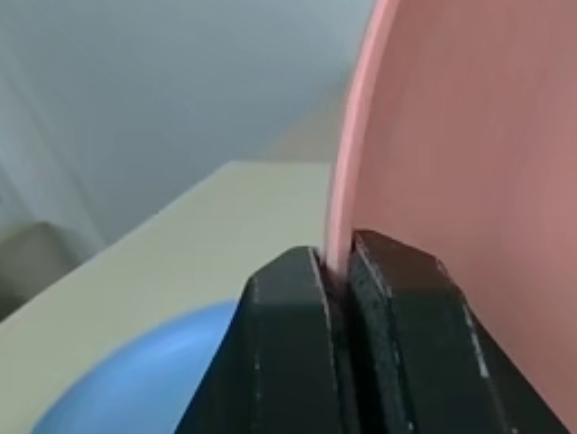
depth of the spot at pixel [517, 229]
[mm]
~121 mm
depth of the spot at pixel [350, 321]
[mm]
~83 mm
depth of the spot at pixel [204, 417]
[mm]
~69 mm
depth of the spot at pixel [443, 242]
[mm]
~112 mm
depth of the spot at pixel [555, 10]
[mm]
~123 mm
